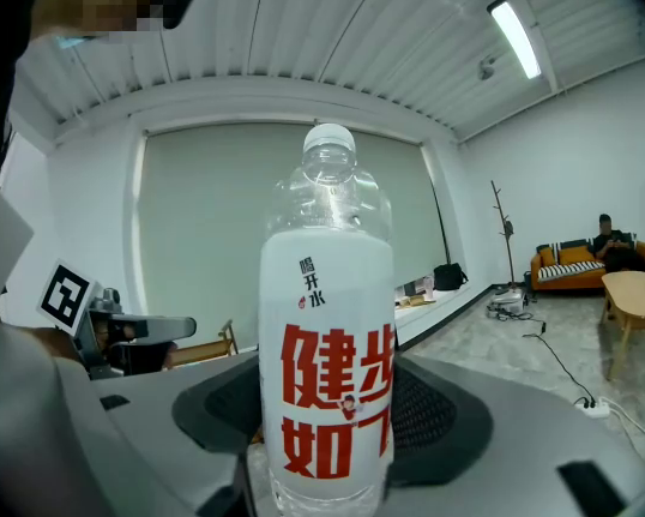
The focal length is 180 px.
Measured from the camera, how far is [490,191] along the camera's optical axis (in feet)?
7.228

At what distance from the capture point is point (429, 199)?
229.5cm

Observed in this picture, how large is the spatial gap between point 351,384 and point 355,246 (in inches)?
2.42

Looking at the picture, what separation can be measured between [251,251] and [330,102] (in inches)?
67.23

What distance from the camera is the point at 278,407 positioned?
0.073 meters

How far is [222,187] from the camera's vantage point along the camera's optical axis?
1338mm

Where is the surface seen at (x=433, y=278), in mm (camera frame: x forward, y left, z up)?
(1981, -1351, -252)

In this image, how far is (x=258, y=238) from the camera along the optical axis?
4.698 ft

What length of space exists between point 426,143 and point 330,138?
124.30 inches

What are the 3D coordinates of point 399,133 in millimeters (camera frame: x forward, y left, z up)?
(2054, -1041, 1709)

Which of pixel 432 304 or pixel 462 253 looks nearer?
pixel 432 304

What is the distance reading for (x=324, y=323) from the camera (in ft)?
0.238

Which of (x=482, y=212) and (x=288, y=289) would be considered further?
(x=482, y=212)

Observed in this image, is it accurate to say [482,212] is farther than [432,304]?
Yes

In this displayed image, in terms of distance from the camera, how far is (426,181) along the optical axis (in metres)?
2.302

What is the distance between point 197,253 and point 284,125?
1456mm

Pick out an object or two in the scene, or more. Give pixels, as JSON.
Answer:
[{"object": "clear drink bottle", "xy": [327, 346]}]

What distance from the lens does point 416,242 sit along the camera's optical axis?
2.108 m
